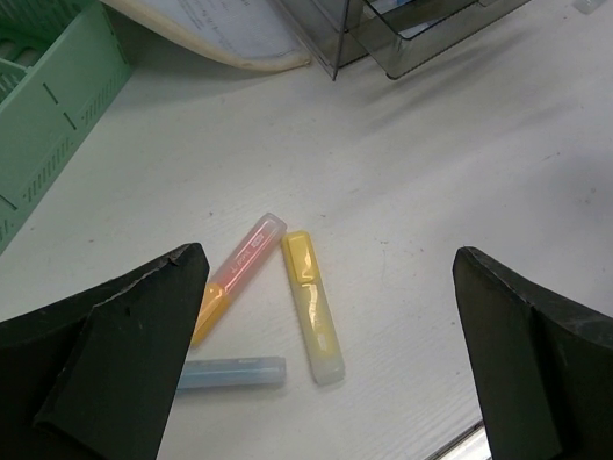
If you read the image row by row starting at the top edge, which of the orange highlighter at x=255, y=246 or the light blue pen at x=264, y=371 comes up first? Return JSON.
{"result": "the orange highlighter"}
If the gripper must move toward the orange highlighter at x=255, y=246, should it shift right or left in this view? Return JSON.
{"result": "left"}
